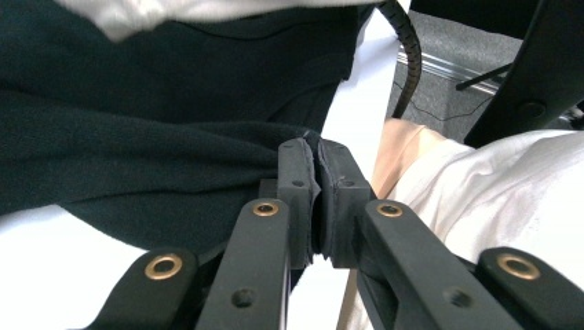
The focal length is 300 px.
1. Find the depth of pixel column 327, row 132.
It's about 16.6 cm away.
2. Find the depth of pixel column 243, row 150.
It's about 12.6 cm away.
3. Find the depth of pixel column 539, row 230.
It's about 15.7 cm away.
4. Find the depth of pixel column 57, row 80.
It's about 16.1 cm away.
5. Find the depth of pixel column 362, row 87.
It's about 18.0 cm away.
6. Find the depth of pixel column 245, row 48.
It's about 18.8 cm away.
